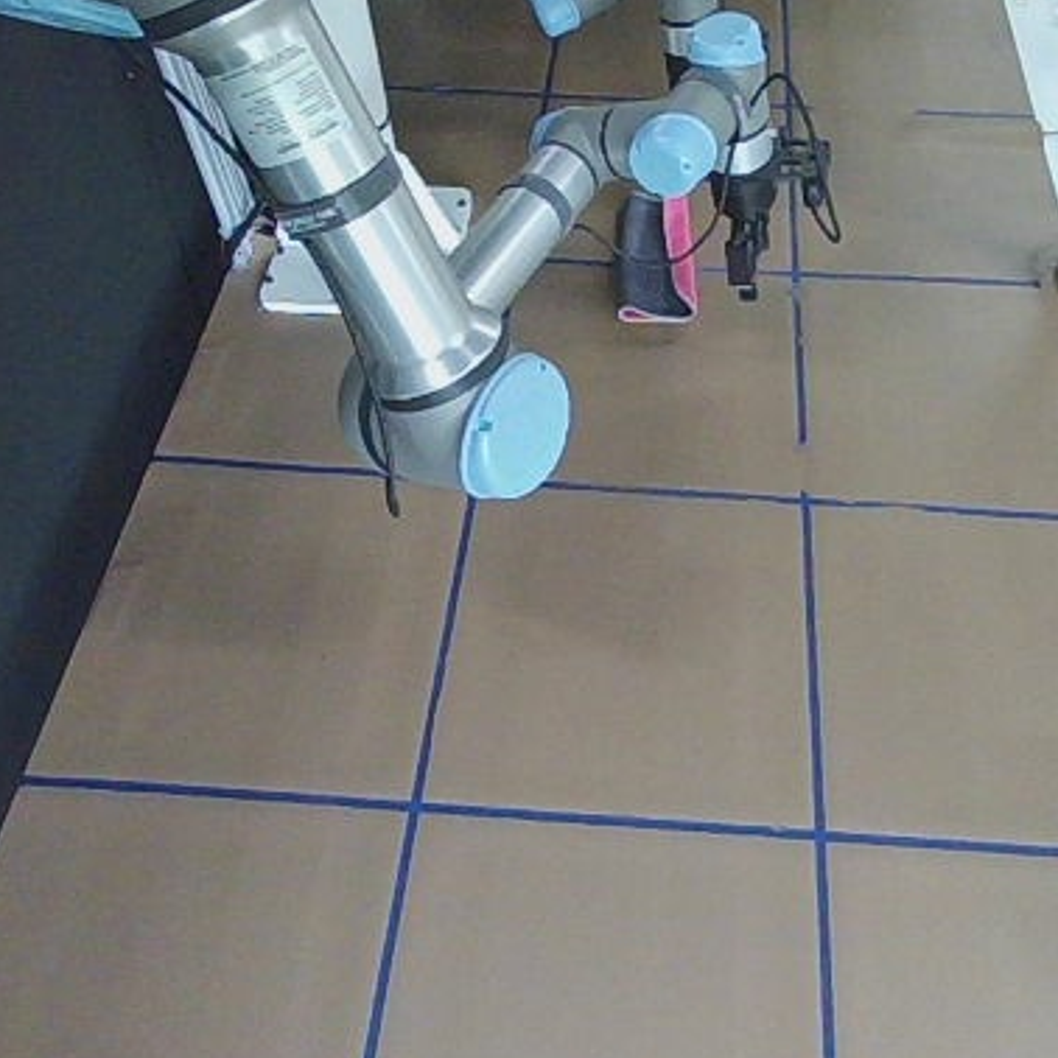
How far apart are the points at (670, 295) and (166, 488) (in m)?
0.700
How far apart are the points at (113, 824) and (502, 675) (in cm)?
40.5
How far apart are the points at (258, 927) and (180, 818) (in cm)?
14.0
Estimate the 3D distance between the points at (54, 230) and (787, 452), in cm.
88.6
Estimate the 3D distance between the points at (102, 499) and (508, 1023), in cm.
85.2
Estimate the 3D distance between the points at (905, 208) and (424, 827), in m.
1.135
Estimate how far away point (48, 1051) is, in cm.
89.9
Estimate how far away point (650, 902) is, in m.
0.970
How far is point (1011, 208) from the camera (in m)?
1.558
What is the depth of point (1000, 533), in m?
1.215
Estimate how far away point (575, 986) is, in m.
0.930
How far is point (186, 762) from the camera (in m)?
1.051
